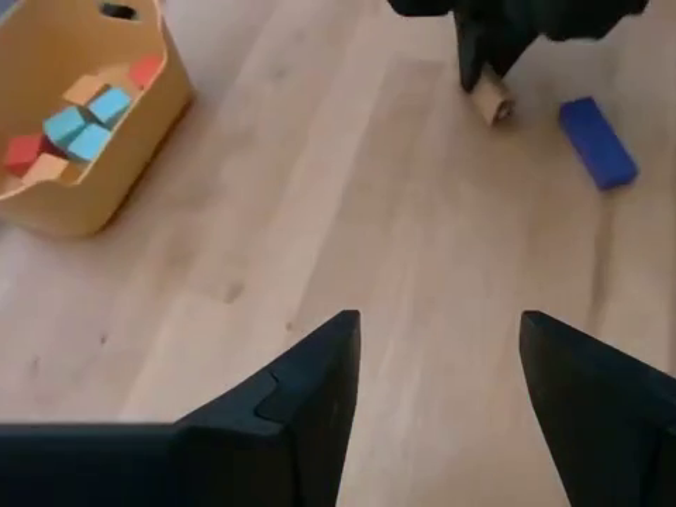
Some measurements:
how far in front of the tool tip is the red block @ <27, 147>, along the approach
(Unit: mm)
Roughly 284 mm.
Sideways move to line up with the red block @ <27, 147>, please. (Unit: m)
Roughly 0.315 m to the left.
